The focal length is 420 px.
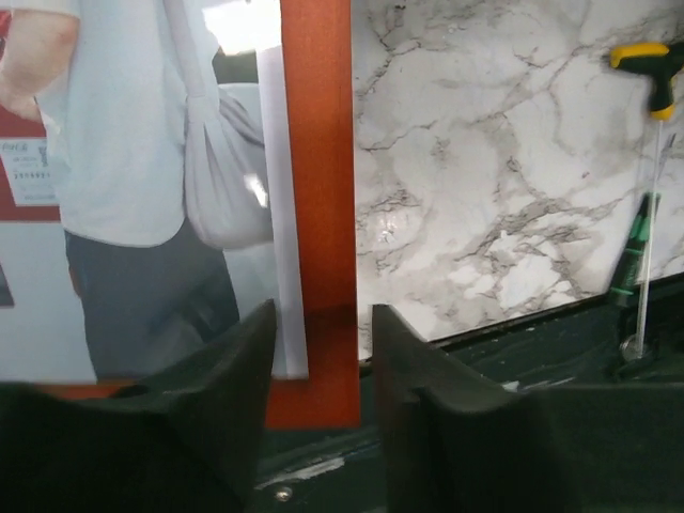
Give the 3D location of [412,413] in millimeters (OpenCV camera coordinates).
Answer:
(11, 24, 67)

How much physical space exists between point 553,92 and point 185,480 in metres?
0.330

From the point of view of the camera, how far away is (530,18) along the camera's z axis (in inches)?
10.93

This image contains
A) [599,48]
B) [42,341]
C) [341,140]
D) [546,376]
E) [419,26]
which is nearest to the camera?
[341,140]

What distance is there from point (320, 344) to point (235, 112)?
0.081 meters

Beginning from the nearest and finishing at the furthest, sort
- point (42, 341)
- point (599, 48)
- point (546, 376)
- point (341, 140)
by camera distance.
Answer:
point (341, 140)
point (42, 341)
point (599, 48)
point (546, 376)

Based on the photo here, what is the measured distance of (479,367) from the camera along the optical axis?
34.4 centimetres

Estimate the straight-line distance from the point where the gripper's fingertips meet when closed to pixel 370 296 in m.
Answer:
0.147

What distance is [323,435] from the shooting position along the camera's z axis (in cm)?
31.3

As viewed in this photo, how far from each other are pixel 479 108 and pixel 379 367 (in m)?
0.232

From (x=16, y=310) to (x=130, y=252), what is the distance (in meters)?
0.053

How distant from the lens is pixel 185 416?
60 mm

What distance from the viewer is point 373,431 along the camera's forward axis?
325 millimetres

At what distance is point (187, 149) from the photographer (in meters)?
0.135

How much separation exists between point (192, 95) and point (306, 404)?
0.114 m

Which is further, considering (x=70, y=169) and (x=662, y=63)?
(x=662, y=63)

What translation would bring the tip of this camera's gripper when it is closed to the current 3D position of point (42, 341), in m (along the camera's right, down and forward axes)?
(-0.109, 0.012, 0.008)

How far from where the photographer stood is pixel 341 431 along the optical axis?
0.317 metres

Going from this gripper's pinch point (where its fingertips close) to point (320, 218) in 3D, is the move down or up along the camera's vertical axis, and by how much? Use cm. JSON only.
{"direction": "up", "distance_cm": 3.2}

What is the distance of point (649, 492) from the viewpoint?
2.9 centimetres

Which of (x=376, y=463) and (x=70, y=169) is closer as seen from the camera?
(x=70, y=169)

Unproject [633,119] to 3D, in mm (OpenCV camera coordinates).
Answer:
(227, -112, 325)

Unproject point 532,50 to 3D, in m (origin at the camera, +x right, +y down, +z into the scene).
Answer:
(0.129, -0.145, 0.284)

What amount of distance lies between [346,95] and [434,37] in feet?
0.574

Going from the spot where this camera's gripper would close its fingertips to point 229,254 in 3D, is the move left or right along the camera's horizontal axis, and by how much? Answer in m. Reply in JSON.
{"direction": "left", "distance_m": 0.033}

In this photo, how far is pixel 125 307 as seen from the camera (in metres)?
0.149

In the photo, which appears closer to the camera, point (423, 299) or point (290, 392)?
point (290, 392)
